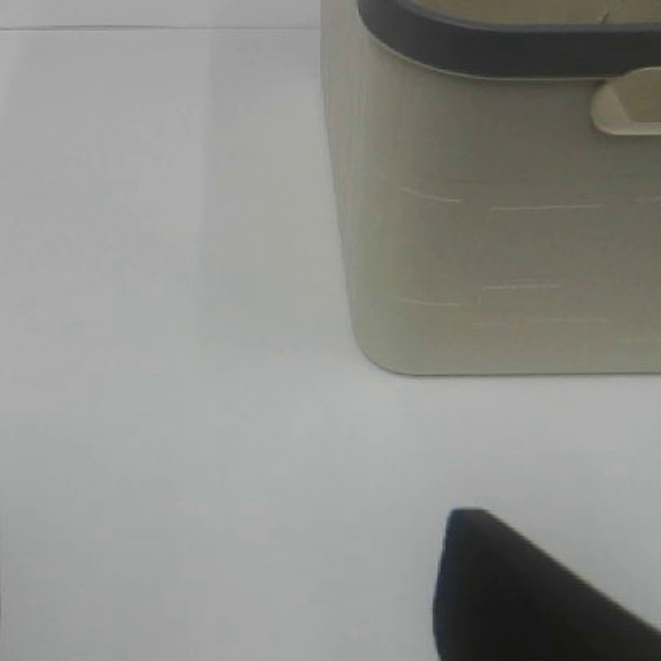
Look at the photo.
The hand-frame displacement from the fingertips to the beige bin at x=536, y=209 is 12.7 centimetres to the right, 1.5 centimetres up and 20.5 centimetres forward.
